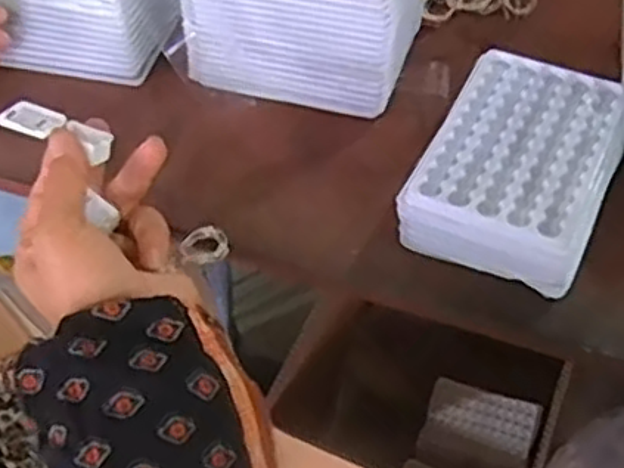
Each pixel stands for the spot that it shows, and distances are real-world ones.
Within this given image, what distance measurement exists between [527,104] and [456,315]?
0.414ft

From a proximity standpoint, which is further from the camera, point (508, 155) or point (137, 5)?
point (137, 5)

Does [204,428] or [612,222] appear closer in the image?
[204,428]

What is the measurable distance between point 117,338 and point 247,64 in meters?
0.222

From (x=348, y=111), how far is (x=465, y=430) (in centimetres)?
57.8

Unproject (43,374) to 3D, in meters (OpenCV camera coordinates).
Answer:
(-0.112, 0.059, 0.353)

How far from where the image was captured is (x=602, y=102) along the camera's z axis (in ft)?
1.496

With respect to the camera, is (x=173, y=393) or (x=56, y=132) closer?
(x=173, y=393)

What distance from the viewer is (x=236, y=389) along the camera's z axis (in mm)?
362

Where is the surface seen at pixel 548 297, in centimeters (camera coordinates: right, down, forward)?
(12.1, 3.3, 42.3)

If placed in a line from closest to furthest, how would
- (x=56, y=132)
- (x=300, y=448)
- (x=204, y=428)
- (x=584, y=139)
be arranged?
(x=204, y=428) → (x=56, y=132) → (x=584, y=139) → (x=300, y=448)

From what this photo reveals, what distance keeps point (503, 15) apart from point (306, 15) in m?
0.152

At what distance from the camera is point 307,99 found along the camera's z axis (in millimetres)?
516

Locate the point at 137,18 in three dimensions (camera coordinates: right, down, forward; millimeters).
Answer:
(-107, -133, 517)

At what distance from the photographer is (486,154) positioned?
0.440 metres

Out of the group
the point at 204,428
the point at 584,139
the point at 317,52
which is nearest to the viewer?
the point at 204,428

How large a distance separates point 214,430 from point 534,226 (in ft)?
0.606

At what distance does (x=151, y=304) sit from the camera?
362 mm

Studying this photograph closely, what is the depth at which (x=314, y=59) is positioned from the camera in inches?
19.37

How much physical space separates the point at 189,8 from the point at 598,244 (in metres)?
0.271

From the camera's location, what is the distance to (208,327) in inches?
14.65

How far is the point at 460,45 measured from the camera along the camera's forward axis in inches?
21.53

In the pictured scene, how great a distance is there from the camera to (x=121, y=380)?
33.9 cm
